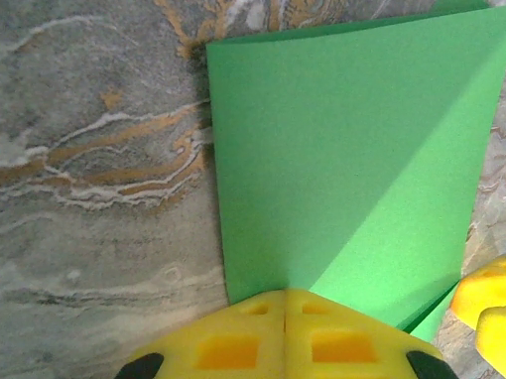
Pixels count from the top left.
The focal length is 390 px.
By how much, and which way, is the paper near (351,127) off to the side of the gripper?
15 millimeters right
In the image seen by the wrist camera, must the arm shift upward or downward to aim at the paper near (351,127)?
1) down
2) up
2
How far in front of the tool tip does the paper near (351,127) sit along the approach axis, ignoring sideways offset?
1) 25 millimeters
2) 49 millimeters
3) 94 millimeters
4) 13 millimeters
4
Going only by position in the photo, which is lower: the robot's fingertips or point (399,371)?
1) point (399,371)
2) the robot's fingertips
1
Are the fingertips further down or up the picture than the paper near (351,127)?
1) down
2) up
1
